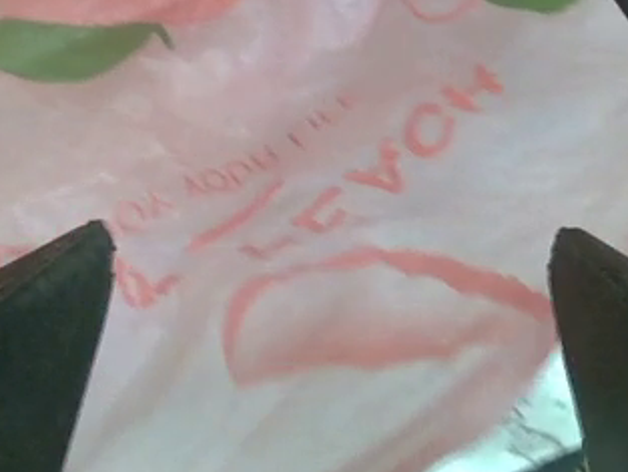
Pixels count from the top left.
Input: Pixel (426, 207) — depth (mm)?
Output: around 246 mm
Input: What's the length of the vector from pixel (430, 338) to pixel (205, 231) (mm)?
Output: around 81 mm
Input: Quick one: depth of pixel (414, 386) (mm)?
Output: around 256 mm
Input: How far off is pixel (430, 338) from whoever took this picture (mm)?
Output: around 255 mm
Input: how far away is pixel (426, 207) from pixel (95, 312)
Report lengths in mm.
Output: around 127 mm
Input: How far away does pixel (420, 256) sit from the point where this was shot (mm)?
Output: around 248 mm
